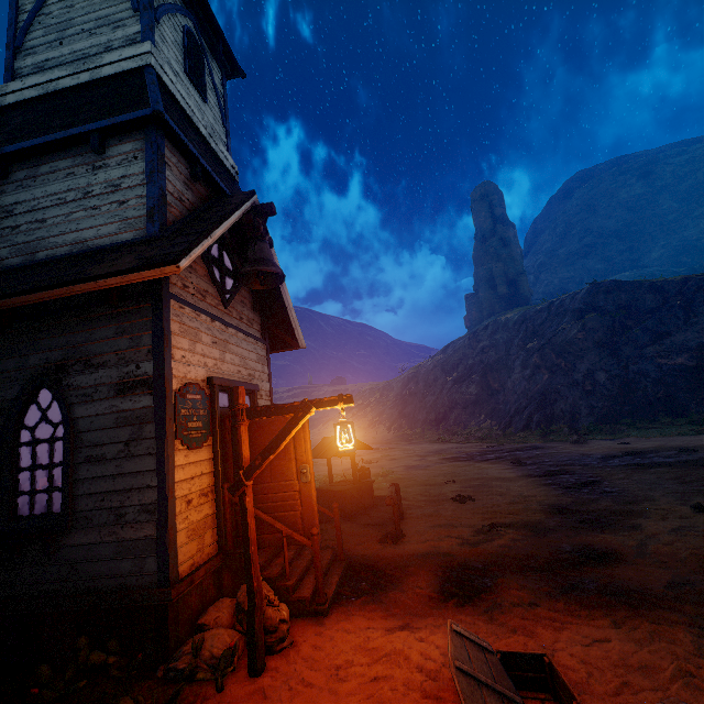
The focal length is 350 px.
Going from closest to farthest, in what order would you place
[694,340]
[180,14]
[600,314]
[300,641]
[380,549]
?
[300,641] < [380,549] < [180,14] < [694,340] < [600,314]

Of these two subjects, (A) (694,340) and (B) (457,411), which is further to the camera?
(B) (457,411)

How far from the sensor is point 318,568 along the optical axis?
17.5 ft

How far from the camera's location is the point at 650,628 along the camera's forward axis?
157 inches

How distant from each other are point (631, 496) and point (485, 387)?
30.1 m

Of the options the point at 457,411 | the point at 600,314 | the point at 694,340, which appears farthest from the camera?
the point at 457,411

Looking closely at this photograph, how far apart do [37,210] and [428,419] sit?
39002 mm

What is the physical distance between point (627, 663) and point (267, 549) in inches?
190

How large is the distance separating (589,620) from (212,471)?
18.2ft

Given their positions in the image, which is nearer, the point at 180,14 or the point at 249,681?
the point at 249,681

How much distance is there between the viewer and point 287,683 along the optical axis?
12.7ft

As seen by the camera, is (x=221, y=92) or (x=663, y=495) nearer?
(x=663, y=495)

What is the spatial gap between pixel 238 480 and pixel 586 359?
3087 cm

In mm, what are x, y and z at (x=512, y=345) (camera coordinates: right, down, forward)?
(18642, -705, 41000)

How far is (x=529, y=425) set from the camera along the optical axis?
26.6 m

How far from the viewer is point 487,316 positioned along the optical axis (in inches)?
2367

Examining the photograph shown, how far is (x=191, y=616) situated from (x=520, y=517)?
7083mm

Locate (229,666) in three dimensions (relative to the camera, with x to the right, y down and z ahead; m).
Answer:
(-1.44, 3.69, 4.14)

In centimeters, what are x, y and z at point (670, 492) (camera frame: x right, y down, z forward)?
(791, 348, 874)

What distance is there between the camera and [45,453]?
14008mm

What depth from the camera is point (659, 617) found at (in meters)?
4.18

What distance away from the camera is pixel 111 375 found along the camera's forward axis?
5.10 metres

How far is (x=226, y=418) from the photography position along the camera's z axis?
6.10 meters
